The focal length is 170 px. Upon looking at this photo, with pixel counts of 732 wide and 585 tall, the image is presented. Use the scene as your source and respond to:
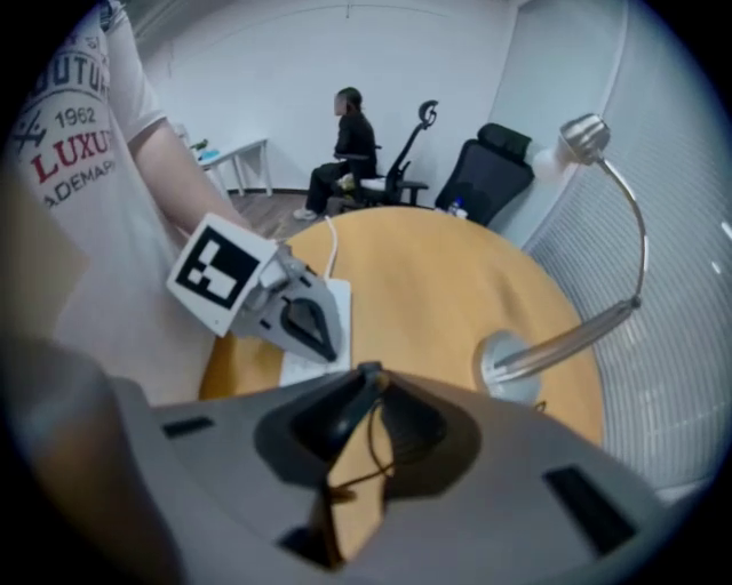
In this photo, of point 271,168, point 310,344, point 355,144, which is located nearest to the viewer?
point 310,344

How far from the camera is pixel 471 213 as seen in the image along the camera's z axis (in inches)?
37.05

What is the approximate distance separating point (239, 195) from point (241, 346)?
2871 millimetres

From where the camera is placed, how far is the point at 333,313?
0.674ft

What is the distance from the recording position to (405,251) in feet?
1.38

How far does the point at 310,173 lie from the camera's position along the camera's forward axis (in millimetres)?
1818

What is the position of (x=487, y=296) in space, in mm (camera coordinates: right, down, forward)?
(283, 19, 365)

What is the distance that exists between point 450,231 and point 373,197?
1.00 meters

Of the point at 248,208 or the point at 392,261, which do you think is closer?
the point at 392,261

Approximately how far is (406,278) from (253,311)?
29.6 cm

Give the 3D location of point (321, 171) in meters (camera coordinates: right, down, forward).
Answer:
(-0.421, -1.026, 1.309)

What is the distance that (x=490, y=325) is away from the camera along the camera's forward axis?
1.048ft

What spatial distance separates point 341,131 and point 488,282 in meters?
1.31

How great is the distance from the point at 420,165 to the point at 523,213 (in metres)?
1.28

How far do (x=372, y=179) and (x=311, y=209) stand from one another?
0.72 m

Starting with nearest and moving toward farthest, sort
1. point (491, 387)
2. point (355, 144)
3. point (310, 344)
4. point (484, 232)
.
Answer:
1. point (310, 344)
2. point (491, 387)
3. point (484, 232)
4. point (355, 144)

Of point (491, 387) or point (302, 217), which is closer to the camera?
point (491, 387)

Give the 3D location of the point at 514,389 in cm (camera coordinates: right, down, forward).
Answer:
(24.4, 17.1, 21.4)

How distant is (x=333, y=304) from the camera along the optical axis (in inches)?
8.06

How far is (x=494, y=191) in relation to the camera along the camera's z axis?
30.66 inches

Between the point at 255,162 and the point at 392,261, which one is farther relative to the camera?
the point at 255,162

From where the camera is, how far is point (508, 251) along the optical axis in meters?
0.50

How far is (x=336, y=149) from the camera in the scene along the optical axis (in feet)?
3.33
